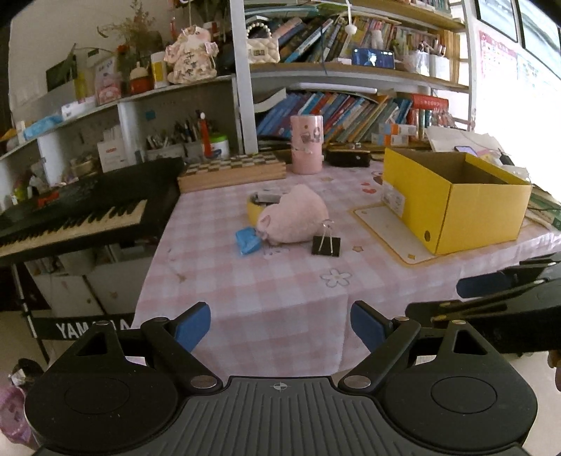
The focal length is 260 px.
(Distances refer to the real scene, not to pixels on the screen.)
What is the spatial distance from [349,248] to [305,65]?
64.6cm

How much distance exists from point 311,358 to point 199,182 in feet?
1.696

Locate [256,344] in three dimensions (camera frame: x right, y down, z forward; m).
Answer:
(-0.034, 0.138, 0.334)

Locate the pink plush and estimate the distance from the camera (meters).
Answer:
[295,219], 0.391 meters

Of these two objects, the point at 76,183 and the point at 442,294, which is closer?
the point at 442,294

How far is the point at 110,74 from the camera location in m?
0.710

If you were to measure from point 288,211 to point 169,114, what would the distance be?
2.812ft

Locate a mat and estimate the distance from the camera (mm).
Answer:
(382, 228), 446 mm

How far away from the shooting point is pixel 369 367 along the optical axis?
0.215 ft

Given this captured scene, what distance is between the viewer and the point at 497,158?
2.157ft

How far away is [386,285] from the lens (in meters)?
0.325

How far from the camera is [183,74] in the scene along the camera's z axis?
2.018ft

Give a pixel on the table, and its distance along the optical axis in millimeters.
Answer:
[245, 298], 322 millimeters

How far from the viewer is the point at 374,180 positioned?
0.664 metres

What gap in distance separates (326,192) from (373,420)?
58.5 cm

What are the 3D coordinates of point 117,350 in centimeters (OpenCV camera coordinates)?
(-5.2, 3.5, 6.6)

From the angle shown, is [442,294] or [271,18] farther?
[271,18]

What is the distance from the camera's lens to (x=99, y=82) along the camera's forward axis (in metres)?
0.619

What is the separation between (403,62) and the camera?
28.48 inches

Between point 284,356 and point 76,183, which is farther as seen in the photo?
point 76,183
